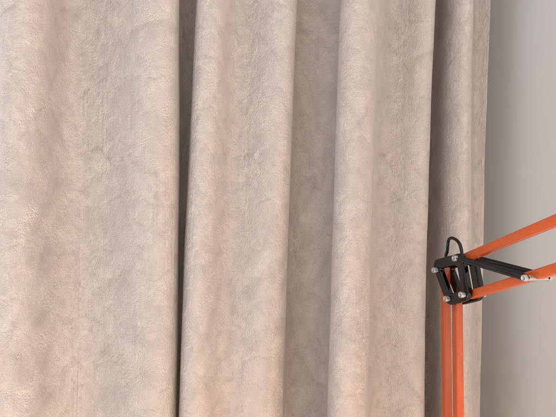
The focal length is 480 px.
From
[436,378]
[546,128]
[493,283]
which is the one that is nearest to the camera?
[493,283]

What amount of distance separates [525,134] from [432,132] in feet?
0.41

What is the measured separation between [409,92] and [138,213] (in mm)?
392

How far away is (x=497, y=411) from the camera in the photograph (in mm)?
720

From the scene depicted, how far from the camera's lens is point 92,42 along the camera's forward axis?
588 mm

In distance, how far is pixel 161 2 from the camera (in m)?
0.56

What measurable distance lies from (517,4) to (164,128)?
21.1 inches

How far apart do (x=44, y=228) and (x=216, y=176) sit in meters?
0.20

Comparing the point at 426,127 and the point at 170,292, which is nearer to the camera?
the point at 170,292

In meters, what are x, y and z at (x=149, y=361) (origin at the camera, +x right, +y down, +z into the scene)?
(-0.15, 0.18, 0.57)

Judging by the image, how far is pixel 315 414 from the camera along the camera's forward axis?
68 centimetres

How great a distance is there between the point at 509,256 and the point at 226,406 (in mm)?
450

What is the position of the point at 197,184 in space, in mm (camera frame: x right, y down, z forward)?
(-97, -27, 580)

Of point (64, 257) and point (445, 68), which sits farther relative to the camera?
point (445, 68)

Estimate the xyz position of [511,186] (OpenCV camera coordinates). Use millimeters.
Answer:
(340, -29, 699)

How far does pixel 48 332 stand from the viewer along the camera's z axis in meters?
0.55

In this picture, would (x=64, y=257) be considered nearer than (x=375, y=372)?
Yes

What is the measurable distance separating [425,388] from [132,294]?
0.45 meters

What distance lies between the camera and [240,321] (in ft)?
2.02

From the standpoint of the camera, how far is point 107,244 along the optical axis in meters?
0.58

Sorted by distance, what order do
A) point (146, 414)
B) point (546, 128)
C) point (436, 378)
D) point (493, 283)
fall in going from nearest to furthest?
point (493, 283) → point (146, 414) → point (546, 128) → point (436, 378)

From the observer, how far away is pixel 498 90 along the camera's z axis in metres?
0.73

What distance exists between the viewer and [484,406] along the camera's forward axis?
749 millimetres
